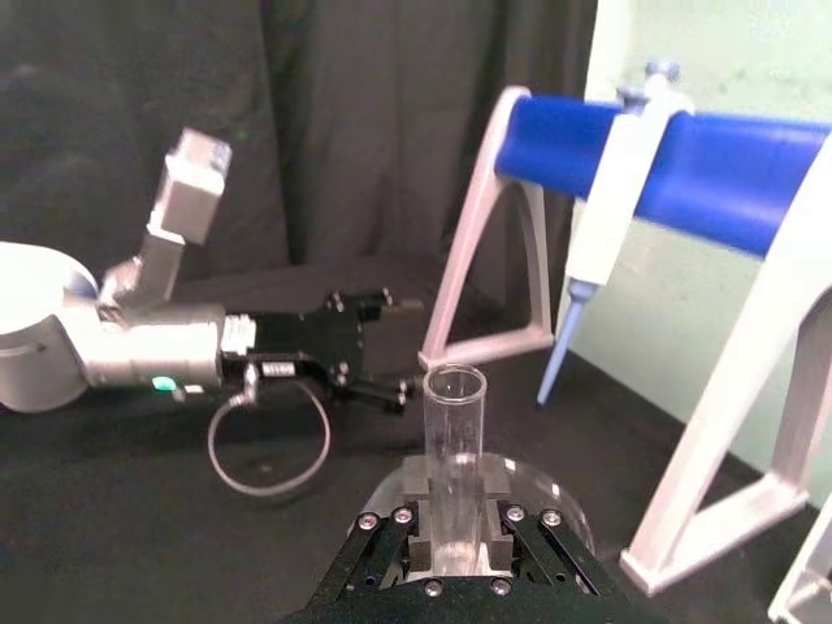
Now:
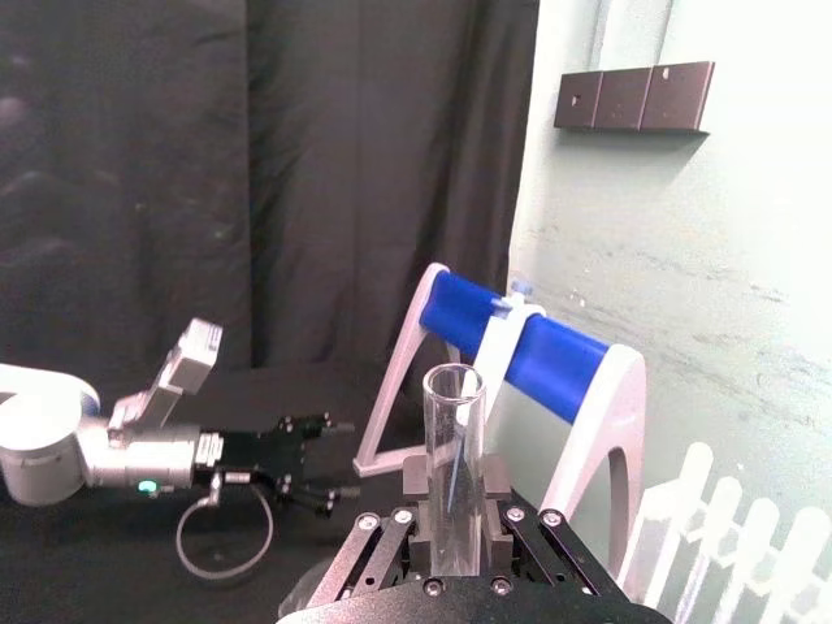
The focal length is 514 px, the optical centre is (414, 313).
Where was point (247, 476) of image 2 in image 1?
[290, 367]
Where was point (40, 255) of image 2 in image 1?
[26, 136]
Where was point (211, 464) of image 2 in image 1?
[242, 353]
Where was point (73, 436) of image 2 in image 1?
[55, 318]
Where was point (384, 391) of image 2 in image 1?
[452, 265]
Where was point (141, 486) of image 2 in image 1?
[156, 384]
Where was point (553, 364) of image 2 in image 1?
[719, 176]
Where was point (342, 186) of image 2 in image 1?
[377, 32]
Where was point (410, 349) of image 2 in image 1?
[482, 207]
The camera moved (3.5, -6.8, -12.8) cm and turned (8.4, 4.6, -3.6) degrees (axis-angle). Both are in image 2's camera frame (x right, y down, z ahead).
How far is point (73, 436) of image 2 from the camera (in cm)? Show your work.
Match in image 1: (55, 318)
Lens distortion: small
Without the rotation = (55, 318) rotated by (-8.4, -4.6, 3.6) degrees = (-16, 371)
Shift in x = -16 - 73 = -89 px
Pixels from centre = -16 - 414 = -430 px
Depth = (focal length * move right - pixels from centre * move ahead) / shift = (514 * 3.5 - (-430) * (-12.8)) / (-89) = (1799 - 5504) / (-89) = -3705 / (-89) = 41.6 cm
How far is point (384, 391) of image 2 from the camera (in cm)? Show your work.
Match in image 1: (452, 265)
Lens distortion: small
Without the rotation = (452, 265) rotated by (-8.4, -4.6, 3.6) degrees = (411, 342)
Shift in y = 342 - 391 = -49 px
Pixels from centre = 342 - 313 = 29 px
Depth = (focal length * move down - pixels from centre * move ahead) / shift = (514 * (-6.8) - 29 * (-12.8)) / (-49) = (-3495.2 - (-371.2)) / (-49) = -3124 / (-49) = 63.8 cm
